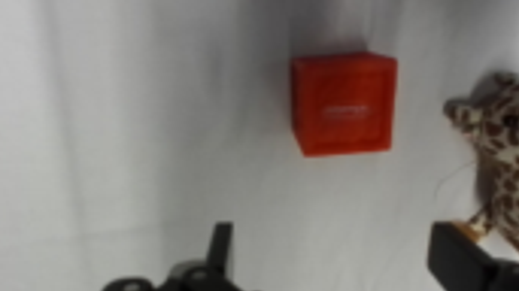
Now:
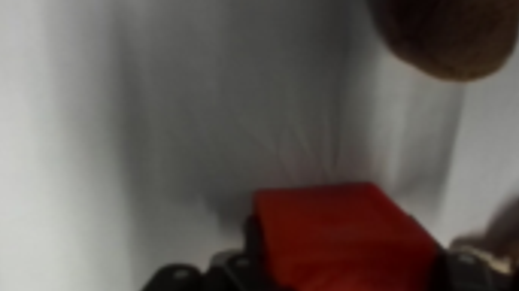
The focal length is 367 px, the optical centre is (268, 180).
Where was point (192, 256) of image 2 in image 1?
[277, 97]
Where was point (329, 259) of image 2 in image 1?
[370, 66]
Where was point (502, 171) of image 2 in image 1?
[482, 52]
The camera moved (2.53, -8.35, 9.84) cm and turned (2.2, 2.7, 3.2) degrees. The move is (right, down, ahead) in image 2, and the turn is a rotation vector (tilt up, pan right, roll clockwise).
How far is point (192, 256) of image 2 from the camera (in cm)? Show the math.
Match in image 1: (277, 97)
Lens distortion: small
Without the rotation = (277, 97) rotated by (-2.2, -2.7, -3.2) degrees = (255, 112)
Parallax in y = 112 - 256 = -144 px
Pixels from centre = 112 - 180 = -68 px
Depth = (focal length * move down - pixels from centre * move ahead) / parallax = (367 * (-8.35) - (-68) * 9.84) / (-144) = (-3064.45 - (-669.12)) / (-144) = -2395.33 / (-144) = 16.6 cm
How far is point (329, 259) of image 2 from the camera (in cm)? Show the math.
Match in image 1: (370, 66)
Lens distortion: small
Without the rotation = (370, 66) rotated by (-2.2, -2.7, -3.2) degrees = (345, 78)
Parallax in y = 78 - 259 = -181 px
Pixels from centre = 78 - 180 = -102 px
Depth = (focal length * move down - pixels from centre * move ahead) / parallax = (367 * (-8.35) - (-102) * 9.84) / (-181) = (-3064.45 - (-1003.68)) / (-181) = -2060.77 / (-181) = 11.4 cm
